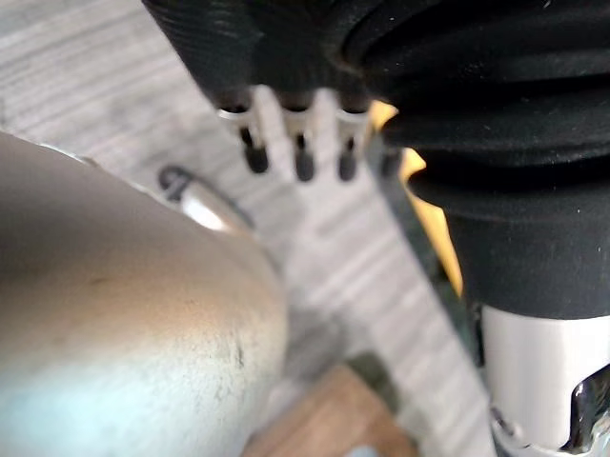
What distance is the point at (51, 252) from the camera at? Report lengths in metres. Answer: 0.061 m
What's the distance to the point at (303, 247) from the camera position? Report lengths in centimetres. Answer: 59.8 cm
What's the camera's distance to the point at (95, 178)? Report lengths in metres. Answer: 0.089 m
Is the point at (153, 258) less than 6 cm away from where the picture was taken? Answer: no
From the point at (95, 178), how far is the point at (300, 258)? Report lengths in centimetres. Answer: 51.3 cm
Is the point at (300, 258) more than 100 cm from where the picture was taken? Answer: no
